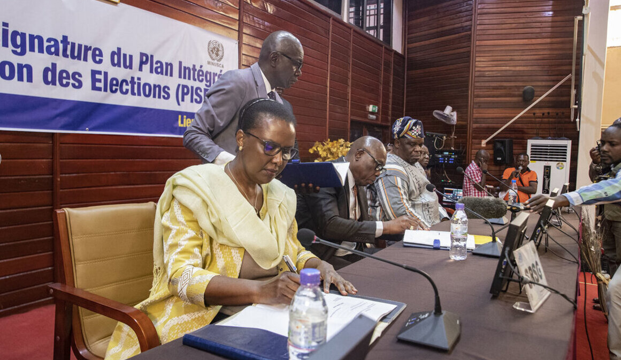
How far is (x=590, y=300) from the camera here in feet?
12.2

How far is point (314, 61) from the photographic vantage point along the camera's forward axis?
19.8 ft

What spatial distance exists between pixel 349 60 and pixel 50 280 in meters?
5.22

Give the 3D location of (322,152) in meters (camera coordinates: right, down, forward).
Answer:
(0.16, -0.35, 5.45)

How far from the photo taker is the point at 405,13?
8639mm

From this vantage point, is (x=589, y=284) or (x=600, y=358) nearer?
(x=600, y=358)

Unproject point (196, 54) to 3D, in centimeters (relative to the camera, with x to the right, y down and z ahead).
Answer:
(-110, -121, 402)

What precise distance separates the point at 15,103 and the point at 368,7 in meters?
6.16

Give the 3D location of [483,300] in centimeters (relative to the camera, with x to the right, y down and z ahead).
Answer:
(54, 37, 130)

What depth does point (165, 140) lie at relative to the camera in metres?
3.94

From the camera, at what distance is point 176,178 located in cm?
134

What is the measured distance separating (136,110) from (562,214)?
364 centimetres

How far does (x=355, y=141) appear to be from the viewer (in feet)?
9.12

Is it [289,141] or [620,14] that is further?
[620,14]

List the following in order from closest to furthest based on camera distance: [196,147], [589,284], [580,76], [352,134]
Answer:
[196,147] → [589,284] → [580,76] → [352,134]

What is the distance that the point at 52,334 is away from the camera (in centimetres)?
264

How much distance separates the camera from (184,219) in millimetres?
1296

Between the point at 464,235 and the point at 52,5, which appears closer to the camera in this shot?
the point at 464,235

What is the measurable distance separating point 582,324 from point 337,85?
4.57 meters

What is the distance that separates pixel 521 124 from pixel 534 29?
1726mm

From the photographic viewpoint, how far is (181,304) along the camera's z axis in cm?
127

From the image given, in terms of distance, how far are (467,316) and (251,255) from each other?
660 mm

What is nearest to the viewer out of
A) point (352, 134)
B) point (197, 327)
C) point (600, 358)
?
point (197, 327)
